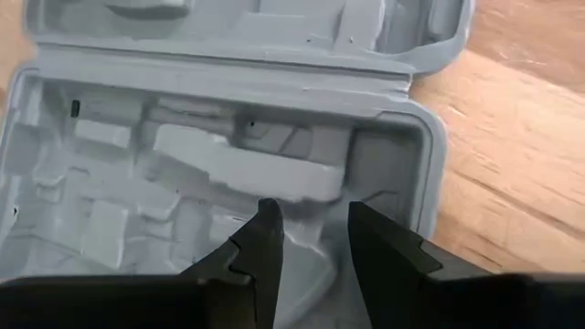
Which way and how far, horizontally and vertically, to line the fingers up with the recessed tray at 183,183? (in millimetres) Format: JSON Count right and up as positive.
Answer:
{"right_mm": -61, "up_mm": 0}
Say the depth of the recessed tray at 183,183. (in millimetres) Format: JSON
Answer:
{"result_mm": 137}
